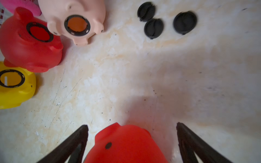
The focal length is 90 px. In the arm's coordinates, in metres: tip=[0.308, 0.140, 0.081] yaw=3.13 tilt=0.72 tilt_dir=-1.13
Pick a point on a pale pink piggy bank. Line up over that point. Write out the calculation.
Pale pink piggy bank: at (75, 17)
Where the gripper would land: (146, 117)
Error right in the picture ≈ -0.109 m
Error up in the picture ≈ 0.166 m
Picture right, in the arm's axes = (cos(yaw), sin(yaw)) = (cos(3.13), sin(3.13)) = (-1.000, 0.012)
Picture up, in the arm's axes = (-sin(yaw), cos(yaw)) = (-0.012, -1.000)
Move = error right × picture right + error up × picture up = -0.109 × (-1.000, 0.012) + 0.166 × (-0.012, -1.000) = (0.107, -0.167) m
New position = tip + move = (0.308, 0.140) + (0.107, -0.167) = (0.415, -0.027) m
Length of the move = √(0.107² + (-0.167)²) = 0.198 m
Lined up already (within 0.02 m)? 0.198 ≥ 0.02, so no
